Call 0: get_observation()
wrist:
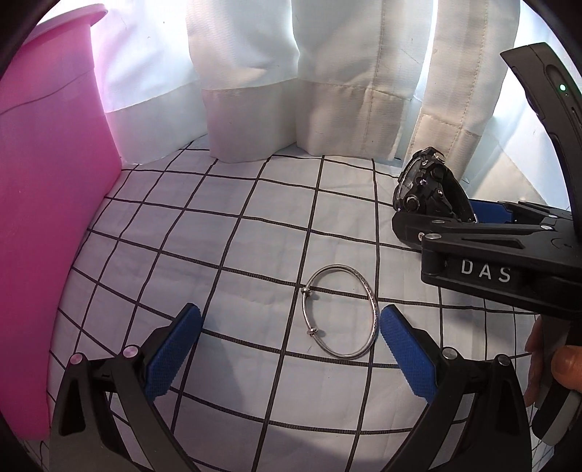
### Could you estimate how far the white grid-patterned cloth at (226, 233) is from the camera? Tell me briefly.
Looks like 144 millimeters.

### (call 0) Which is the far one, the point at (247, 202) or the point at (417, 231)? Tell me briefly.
The point at (247, 202), it's more distant.

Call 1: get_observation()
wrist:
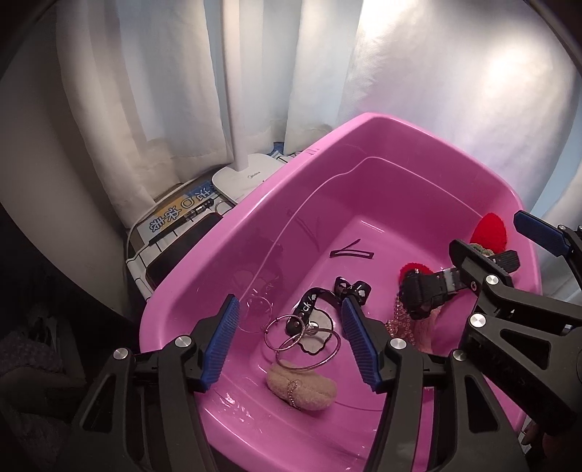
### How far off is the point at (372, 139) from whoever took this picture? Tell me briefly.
Depth: 259 millimeters.

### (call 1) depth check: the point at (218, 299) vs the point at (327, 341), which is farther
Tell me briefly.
The point at (327, 341) is further.

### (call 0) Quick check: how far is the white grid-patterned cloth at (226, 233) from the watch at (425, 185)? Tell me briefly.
Looks like 134 millimeters.

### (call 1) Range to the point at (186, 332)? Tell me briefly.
That's 109 millimeters.

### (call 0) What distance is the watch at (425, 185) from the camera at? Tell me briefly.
About 119 millimeters.

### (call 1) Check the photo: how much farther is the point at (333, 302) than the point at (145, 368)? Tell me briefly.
About 226 millimeters.

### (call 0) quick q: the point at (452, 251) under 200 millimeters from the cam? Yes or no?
yes

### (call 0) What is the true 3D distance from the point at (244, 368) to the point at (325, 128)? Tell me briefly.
Best guess: 182 millimeters.

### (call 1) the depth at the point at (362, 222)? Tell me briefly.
369 millimeters from the camera.

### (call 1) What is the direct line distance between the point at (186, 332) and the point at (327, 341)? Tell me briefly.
Just about 198 millimeters.

